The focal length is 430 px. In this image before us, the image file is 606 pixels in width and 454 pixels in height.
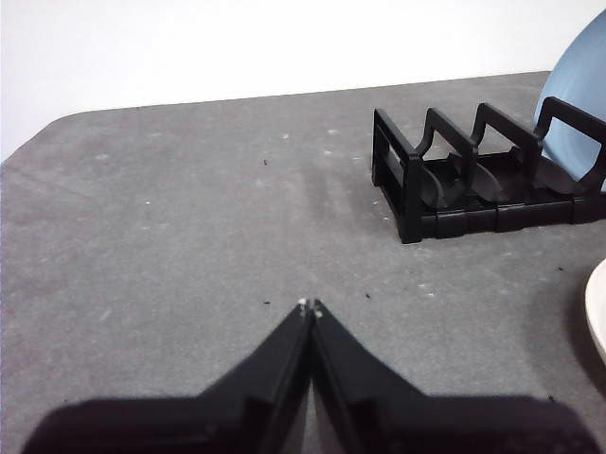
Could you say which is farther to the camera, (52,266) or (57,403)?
(52,266)

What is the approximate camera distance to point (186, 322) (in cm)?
29.3

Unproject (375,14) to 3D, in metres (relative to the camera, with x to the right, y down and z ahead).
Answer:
(0.105, -0.344, 0.696)

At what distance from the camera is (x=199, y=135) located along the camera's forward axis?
59.3cm

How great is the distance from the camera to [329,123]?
23.83 inches

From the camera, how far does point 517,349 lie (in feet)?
0.85

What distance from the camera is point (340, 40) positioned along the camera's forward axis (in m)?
0.71

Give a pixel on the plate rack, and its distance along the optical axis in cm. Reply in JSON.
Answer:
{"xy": [445, 189], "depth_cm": 38.4}

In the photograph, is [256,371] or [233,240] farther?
[233,240]

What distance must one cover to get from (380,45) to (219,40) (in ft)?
0.87

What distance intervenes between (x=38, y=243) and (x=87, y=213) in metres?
0.06

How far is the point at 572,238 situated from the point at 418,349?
0.18 metres

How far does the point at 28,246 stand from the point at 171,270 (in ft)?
0.48

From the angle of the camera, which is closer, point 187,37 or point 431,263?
point 431,263

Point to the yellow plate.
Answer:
(598,313)

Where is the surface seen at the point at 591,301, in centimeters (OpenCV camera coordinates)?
(16.7, 4.4, 25.7)

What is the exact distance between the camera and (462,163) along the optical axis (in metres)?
0.35

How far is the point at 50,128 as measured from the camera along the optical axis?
25.96 inches

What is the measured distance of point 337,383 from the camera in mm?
83
